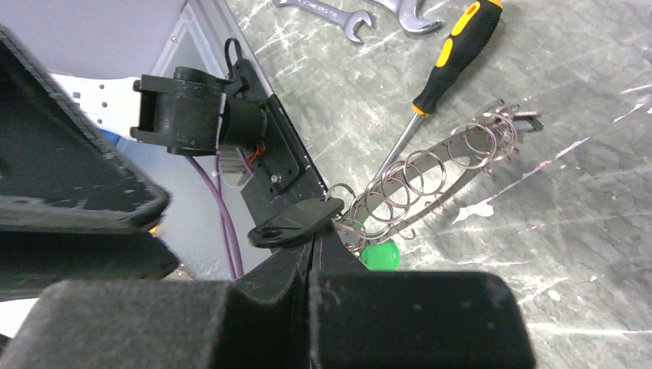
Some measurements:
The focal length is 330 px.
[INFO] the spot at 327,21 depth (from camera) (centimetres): 38.1
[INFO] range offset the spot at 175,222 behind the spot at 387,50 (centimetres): 25.8
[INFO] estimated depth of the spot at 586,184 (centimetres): 23.7
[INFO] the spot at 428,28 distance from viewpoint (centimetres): 30.2
